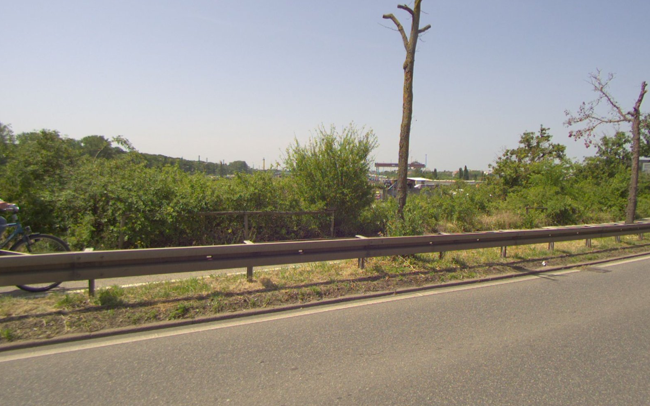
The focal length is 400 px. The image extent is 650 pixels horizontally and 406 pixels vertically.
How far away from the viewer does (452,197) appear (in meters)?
14.3

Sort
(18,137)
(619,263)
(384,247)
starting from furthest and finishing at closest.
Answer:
(619,263)
(18,137)
(384,247)

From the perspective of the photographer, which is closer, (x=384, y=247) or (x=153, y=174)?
(x=384, y=247)

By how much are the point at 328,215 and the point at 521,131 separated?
94.5 feet

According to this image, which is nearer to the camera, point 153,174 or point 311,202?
point 153,174

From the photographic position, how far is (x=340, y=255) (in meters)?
6.16

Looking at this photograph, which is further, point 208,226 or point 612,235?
point 612,235

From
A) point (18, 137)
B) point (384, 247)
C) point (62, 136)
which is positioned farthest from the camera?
point (62, 136)

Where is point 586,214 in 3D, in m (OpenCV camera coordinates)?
(13.18, 0.57, 20.74)

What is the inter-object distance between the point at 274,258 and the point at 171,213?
315cm

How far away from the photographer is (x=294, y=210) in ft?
31.4

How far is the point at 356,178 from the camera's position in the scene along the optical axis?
1095 cm

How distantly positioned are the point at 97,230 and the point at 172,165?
102 inches

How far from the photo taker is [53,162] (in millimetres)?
7937

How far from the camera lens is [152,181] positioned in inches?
316

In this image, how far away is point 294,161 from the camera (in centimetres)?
1072

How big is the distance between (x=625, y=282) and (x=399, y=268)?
13.5ft

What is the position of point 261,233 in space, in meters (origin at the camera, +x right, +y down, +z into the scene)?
(-1.46, 0.67, 9.24)

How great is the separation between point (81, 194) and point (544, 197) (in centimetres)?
1886

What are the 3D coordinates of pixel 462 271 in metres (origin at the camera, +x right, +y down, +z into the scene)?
(2.45, 1.18, 7.32)

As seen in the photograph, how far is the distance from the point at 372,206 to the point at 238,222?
4992 mm

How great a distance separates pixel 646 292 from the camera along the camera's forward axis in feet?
21.7

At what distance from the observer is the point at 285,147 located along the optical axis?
11245mm
